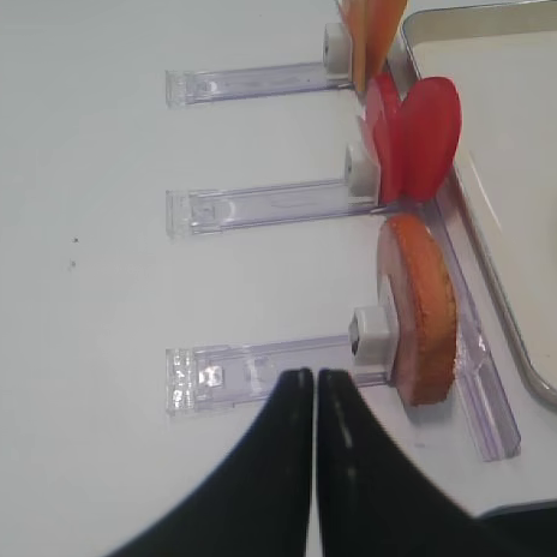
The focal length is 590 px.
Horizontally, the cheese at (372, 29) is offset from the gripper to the right.
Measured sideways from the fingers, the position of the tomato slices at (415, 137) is 69 mm to the right.
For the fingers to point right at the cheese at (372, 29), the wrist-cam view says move up.
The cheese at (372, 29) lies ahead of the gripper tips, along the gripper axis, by 362 mm.
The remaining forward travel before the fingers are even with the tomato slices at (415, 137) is 278 mm.
